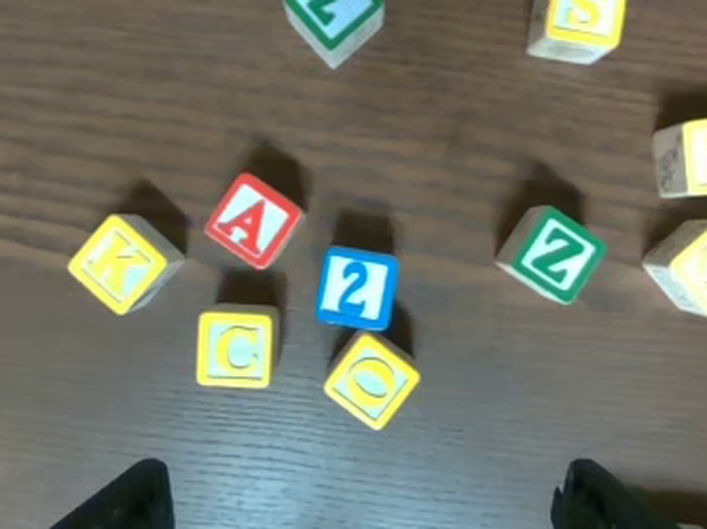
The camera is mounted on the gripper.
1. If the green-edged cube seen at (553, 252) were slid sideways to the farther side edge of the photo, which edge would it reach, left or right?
left
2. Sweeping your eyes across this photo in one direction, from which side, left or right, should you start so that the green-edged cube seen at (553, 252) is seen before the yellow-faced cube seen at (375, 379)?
right
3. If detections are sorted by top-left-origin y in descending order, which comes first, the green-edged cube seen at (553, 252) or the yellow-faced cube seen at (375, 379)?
the yellow-faced cube
